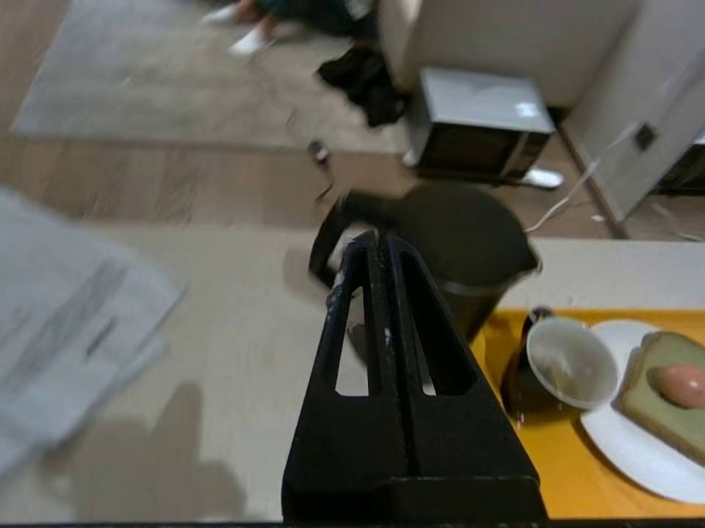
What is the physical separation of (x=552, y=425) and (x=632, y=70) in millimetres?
1774

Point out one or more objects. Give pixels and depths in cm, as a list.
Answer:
- kettle [460, 243]: 38.6 cm

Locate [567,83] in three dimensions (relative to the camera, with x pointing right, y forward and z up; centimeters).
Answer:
(90.2, 202.3, 76.5)

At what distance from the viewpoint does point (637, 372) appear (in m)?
0.538

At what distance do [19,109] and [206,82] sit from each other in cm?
74.9

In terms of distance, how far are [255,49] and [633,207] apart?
1802 mm

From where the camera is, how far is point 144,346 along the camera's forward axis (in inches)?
18.79

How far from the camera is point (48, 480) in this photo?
39.3cm

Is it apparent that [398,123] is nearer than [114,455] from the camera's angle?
No

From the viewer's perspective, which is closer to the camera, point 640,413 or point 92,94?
point 640,413

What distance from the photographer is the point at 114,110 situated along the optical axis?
189.3cm

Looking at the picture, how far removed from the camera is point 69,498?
0.389m

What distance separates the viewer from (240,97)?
2.071 metres

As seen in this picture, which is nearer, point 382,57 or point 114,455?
point 114,455

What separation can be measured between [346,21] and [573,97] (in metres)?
1.163

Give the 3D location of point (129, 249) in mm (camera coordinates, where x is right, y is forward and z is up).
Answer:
(-263, 543, 17)

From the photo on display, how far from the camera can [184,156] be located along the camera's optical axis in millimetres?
1813

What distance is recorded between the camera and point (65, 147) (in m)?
1.731
